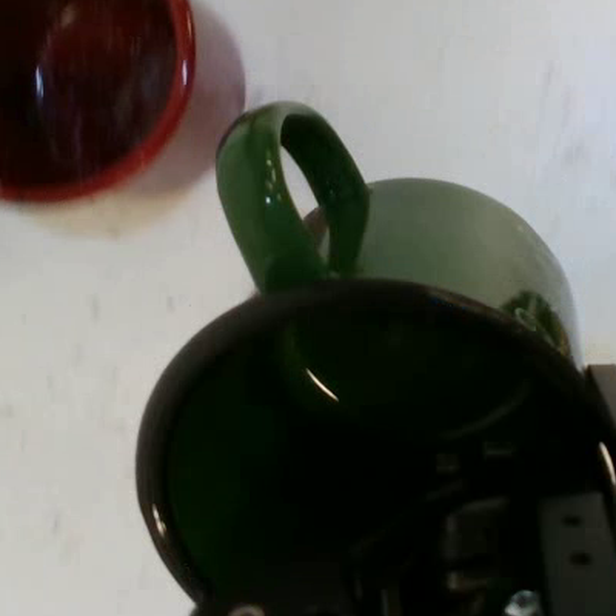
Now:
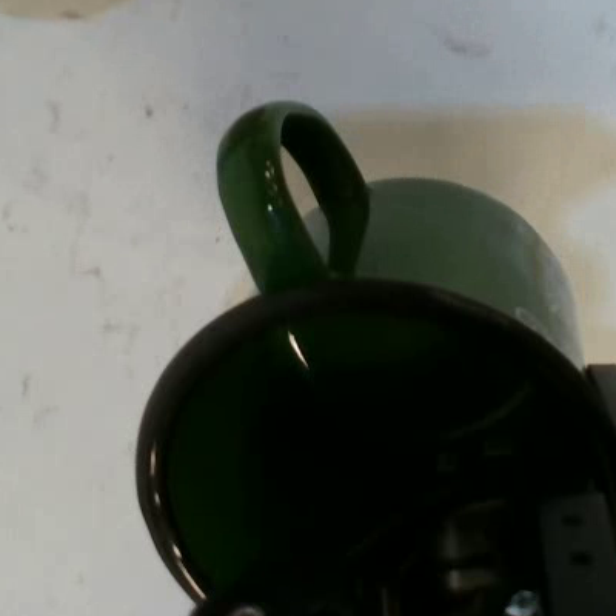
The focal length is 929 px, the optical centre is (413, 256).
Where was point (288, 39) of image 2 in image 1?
hidden
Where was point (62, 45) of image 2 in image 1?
[105, 253]
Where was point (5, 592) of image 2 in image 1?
out of view
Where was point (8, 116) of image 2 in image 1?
[58, 307]
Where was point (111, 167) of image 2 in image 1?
[137, 345]
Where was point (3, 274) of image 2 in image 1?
[43, 434]
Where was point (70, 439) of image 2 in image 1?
[88, 575]
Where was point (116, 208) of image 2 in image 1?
[139, 378]
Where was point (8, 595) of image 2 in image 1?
out of view
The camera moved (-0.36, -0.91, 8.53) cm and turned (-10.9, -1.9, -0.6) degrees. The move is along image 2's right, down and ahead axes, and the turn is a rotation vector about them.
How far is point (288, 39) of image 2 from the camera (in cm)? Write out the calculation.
Match in image 1: hidden, so can't triangulate
Depth by eye: about 28.3 cm
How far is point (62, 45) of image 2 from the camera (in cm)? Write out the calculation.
Match in image 1: (105, 253)
Lens distortion: small
Without the rotation = (105, 253) rotated by (10.9, 1.9, 0.6) degrees = (134, 72)
Parallax in x = 134 - 62 = 72 px
Pixels from centre = 134 - 413 = -279 px
Depth = (focal length * move right - pixels from centre * move ahead) / parallax = (929 * (-0.36) - (-279) * 8.53) / 72 = (-334.44 - (-2379.87)) / 72 = 2045.43 / 72 = 28.4 cm
